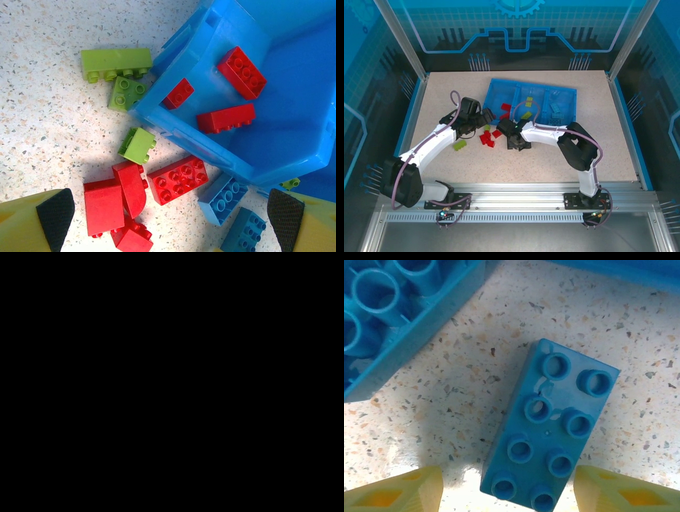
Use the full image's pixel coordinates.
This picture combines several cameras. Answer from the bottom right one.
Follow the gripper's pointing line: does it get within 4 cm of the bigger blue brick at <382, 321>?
no

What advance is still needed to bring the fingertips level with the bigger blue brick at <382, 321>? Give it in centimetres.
0.8 cm

